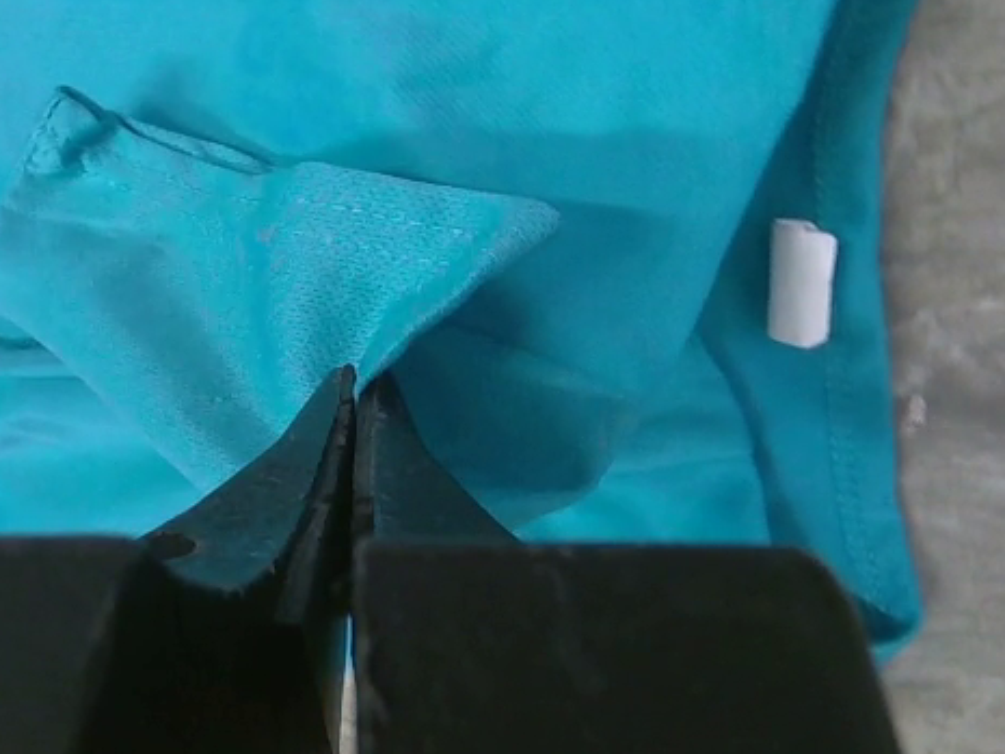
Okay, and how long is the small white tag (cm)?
roughly 2.7 centimetres
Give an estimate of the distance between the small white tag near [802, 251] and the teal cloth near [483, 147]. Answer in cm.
roughly 7.5 centimetres
